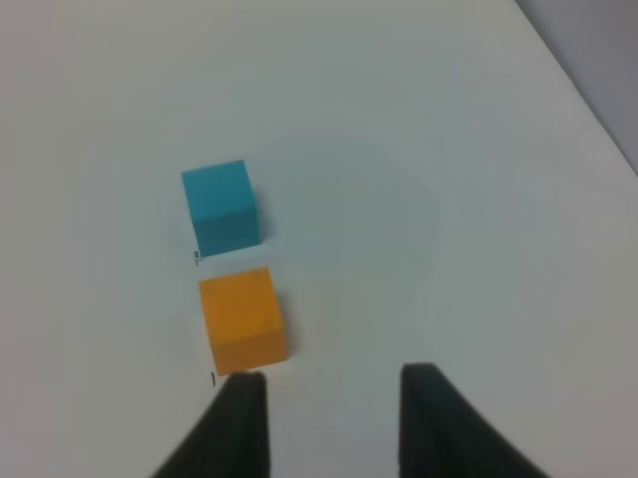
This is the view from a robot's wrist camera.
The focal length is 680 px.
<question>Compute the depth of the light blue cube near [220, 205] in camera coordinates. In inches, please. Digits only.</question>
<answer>16.4</answer>
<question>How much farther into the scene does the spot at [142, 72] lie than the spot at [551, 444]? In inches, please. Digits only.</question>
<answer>7.3</answer>
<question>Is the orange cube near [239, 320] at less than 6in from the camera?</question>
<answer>no</answer>
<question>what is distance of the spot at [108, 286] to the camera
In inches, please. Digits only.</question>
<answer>17.0</answer>
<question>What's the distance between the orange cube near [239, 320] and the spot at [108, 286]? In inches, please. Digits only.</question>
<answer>4.4</answer>
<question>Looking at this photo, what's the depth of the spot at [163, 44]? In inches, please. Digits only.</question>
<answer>23.0</answer>
